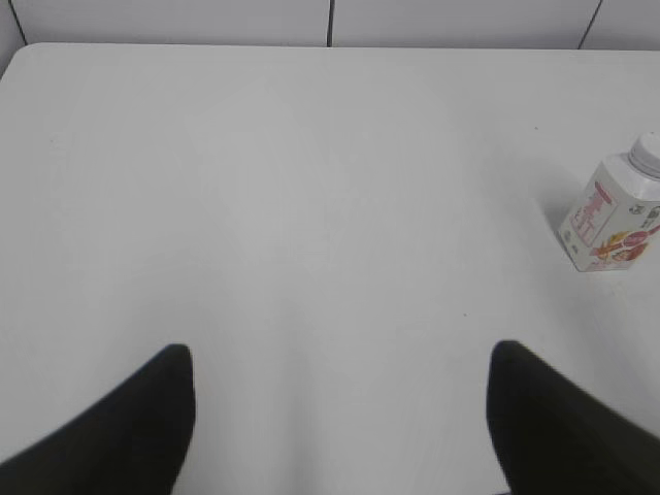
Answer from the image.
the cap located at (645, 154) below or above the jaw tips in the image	above
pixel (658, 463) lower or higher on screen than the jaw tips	lower
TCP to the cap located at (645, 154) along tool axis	292 millimetres
